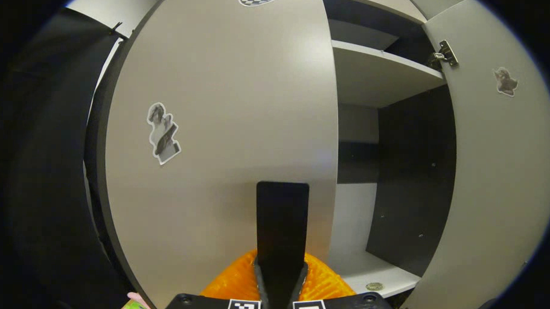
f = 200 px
<question>Give me the depth of the shelf at (380, 70). Use millimeters. Number only.</question>
<answer>238</answer>
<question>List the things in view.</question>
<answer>Cabinet, doors, shelves, hinge, stickers, gripper</answer>
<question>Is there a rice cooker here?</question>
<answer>No, there isn't.</answer>
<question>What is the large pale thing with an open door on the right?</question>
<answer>It is a cabinet with shelves inside.</answer>
<question>What's the z-distance of the spot at (282, 224) from the camera in millimeters? Number only.</question>
<answer>113</answer>
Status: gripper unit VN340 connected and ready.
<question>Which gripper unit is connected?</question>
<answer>The connected gripper unit is VN340.</answer>
